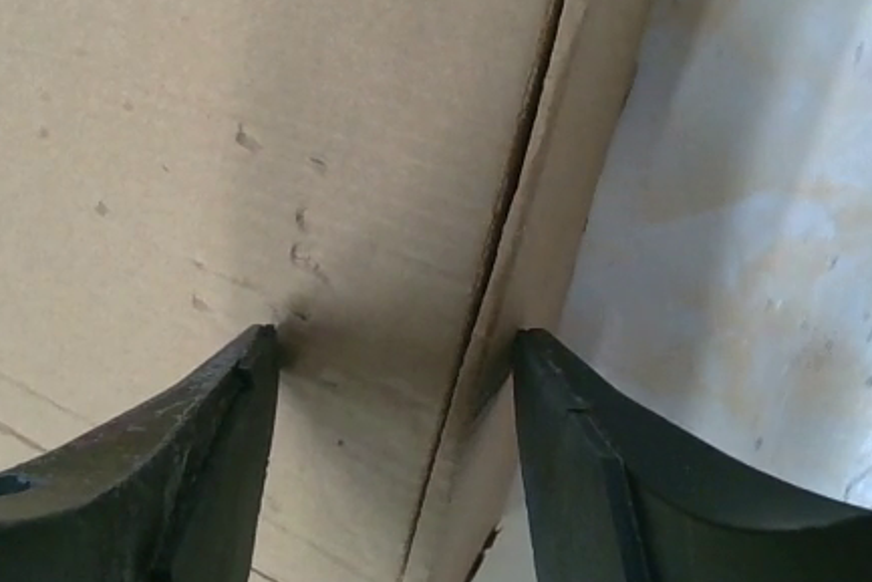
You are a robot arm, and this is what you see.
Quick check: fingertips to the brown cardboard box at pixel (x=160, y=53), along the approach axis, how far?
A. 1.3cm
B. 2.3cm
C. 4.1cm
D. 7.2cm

C. 4.1cm

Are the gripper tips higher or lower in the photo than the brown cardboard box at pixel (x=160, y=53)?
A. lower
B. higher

A. lower

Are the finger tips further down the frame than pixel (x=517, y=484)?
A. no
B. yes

A. no

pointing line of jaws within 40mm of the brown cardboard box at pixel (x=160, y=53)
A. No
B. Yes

A. No

